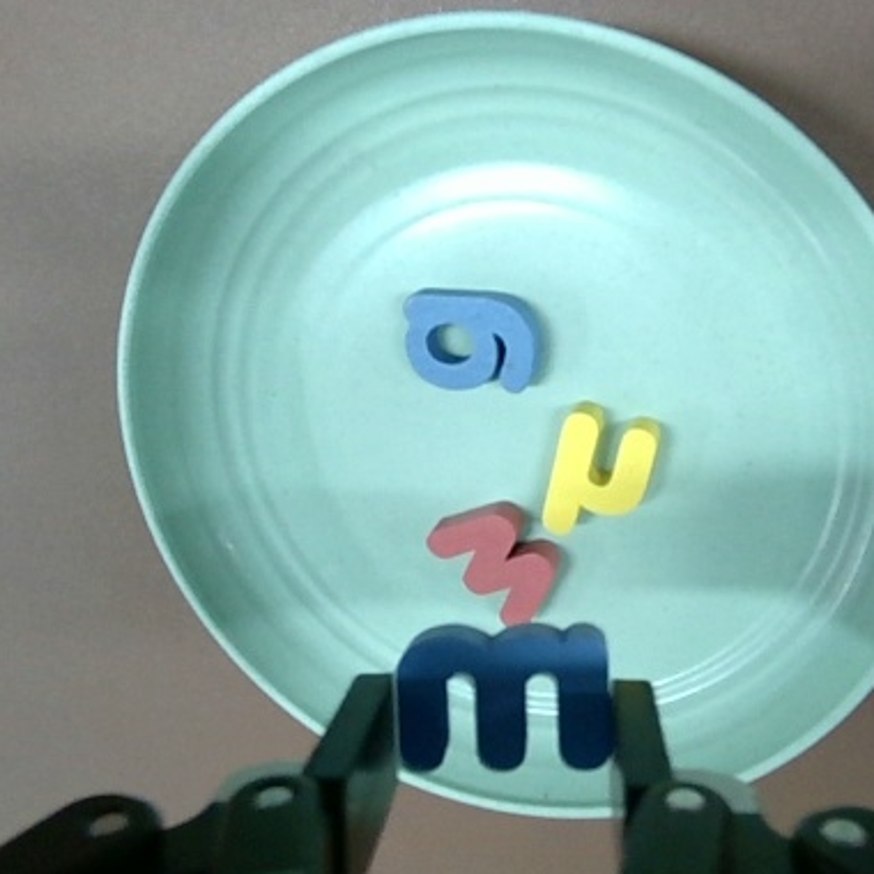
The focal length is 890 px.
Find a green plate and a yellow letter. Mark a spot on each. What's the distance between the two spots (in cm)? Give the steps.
Green plate: at (231, 226), depth ≈ 21.7 cm
Yellow letter: at (576, 463), depth ≈ 21.9 cm
Offset across the image ≈ 10.2 cm
Depth offset = 21.9 − 21.7 = 0.2 cm
Straight-line distance = √(offset across the image² + depth offset²) = √(10.2² + 0.2²) = 10.2 cm
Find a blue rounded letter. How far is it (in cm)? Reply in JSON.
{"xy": [470, 339], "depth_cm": 22.0}
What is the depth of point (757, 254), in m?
0.196
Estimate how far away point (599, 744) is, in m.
0.153
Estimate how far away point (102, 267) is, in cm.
24.4
